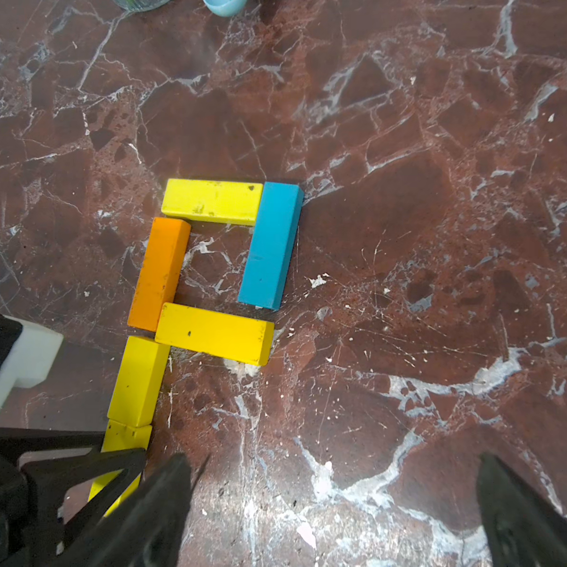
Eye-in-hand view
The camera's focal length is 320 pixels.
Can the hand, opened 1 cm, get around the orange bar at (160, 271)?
No
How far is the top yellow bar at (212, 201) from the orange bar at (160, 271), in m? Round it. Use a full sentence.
The distance from the top yellow bar at (212, 201) to the orange bar at (160, 271) is 0.07 m.
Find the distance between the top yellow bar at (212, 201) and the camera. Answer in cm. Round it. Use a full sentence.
The top yellow bar at (212, 201) has a depth from the camera of 26 cm.
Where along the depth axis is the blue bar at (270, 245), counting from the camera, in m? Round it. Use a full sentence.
The camera is separated from the blue bar at (270, 245) by 0.24 m.
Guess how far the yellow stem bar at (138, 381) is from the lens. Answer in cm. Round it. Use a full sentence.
The camera sees the yellow stem bar at (138, 381) at a depth of 25 cm.
